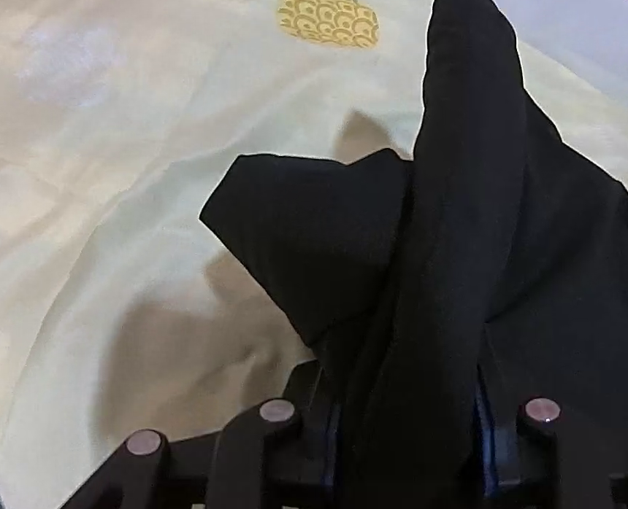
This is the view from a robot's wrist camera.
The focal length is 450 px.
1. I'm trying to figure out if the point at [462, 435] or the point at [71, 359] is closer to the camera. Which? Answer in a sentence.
Between the point at [71, 359] and the point at [462, 435], the nearer to the camera turns out to be the point at [462, 435].
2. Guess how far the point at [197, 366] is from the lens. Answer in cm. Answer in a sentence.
The distance between the lens and the point at [197, 366] is 24.2 cm.
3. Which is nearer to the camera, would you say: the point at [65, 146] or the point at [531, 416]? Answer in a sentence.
Checking the point at [65, 146] against the point at [531, 416], the one with less depth is the point at [531, 416].
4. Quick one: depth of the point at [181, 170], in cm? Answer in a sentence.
The distance between the lens and the point at [181, 170] is 30.6 cm.
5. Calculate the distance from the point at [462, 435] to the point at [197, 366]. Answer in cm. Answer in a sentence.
In the real scene, the point at [462, 435] and the point at [197, 366] are separated by 18.4 cm, point to point.
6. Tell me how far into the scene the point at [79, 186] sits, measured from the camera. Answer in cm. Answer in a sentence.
In this image, the depth of the point at [79, 186] is roughly 27.5 cm.
